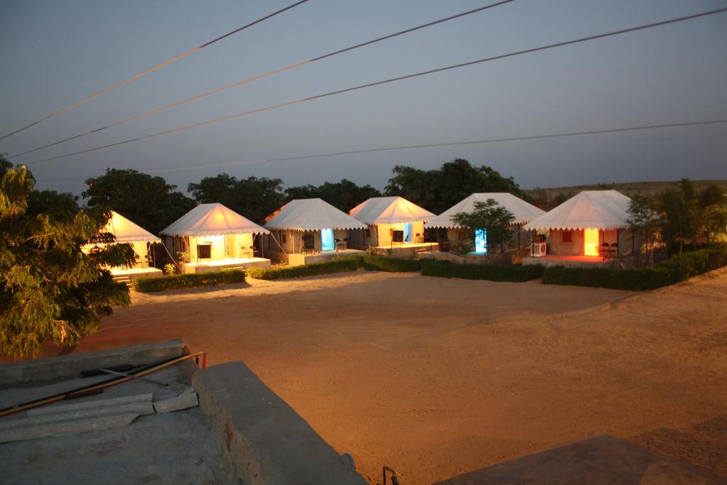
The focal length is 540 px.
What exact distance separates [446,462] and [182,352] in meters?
3.11

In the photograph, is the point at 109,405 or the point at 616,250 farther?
the point at 616,250

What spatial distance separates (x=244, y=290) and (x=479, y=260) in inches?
417

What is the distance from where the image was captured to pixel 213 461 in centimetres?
347

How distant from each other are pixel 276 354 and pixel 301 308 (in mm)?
5070

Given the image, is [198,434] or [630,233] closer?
[198,434]

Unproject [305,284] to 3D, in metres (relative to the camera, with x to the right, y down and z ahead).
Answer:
(-2.22, 1.61, 20.55)

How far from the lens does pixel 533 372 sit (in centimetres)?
855

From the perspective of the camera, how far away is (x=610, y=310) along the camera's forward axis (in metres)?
13.5

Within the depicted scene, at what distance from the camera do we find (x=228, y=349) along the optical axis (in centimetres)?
1044

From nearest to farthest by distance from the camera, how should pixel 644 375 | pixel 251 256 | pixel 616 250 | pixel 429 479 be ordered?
1. pixel 429 479
2. pixel 644 375
3. pixel 616 250
4. pixel 251 256

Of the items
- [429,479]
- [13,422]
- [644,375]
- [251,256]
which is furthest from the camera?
[251,256]

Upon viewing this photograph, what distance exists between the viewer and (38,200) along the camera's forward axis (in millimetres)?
7562

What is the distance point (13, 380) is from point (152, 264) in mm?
22658

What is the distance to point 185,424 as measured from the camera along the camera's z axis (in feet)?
13.0

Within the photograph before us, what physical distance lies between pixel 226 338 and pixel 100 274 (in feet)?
12.8

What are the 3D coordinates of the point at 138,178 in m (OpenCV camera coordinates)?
(-12.07, -3.43, 28.77)

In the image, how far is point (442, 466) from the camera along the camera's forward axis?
18.0ft

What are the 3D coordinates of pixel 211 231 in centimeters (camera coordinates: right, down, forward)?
(-710, -53, 2506)

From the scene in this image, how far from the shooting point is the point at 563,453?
4109mm

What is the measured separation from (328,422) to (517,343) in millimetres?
5104

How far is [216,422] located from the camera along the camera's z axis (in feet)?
12.2

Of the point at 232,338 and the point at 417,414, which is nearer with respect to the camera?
the point at 417,414
